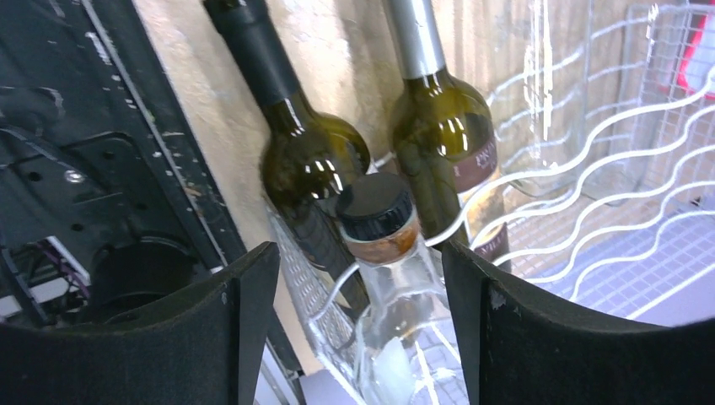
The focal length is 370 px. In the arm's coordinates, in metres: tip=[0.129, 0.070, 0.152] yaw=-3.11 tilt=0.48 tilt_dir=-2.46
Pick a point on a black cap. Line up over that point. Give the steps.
Black cap: at (373, 208)
Going straight down, the gripper lands at: (360, 245)
Gap right in the picture ≈ 0.001 m
Gap up in the picture ≈ 0.025 m
Picture right, in the arm's axes = (cos(yaw), sin(yaw)) = (cos(-3.11), sin(-3.11)) = (-1.000, -0.032)
Picture up, in the arm's axes = (-sin(yaw), cos(yaw)) = (0.032, -1.000)
Move = gap right * picture right + gap up * picture up = 0.001 * (-1.000, -0.032) + 0.025 * (0.032, -1.000) = (0.000, -0.025) m
Target = tip + move = (0.129, 0.070) + (0.000, -0.025) = (0.129, 0.045) m
Length of the move = sqrt(0.000^2 + (-0.025)^2) = 0.025 m
Already lined up (within 0.02 m)? 0.025 >= 0.02, so no
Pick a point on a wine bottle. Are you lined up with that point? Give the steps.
Wine bottle: at (440, 122)
Going straight down, the gripper lands at: (360, 245)
Gap right in the picture ≈ 0.088 m
Gap up in the picture ≈ 0.008 m
Picture right, in the arm's axes = (cos(yaw), sin(yaw)) = (cos(-3.11), sin(-3.11)) = (-1.000, -0.032)
Picture up, in the arm's axes = (-sin(yaw), cos(yaw)) = (0.032, -1.000)
Move = gap right * picture right + gap up * picture up = 0.088 * (-1.000, -0.032) + 0.008 * (0.032, -1.000) = (-0.088, -0.011) m
Target = tip + move = (0.129, 0.070) + (-0.088, -0.011) = (0.041, 0.059) m
Length of the move = sqrt((-0.088)^2 + (-0.011)^2) = 0.089 m
Lined up (within 0.02 m)? 0.089 >= 0.02, so no
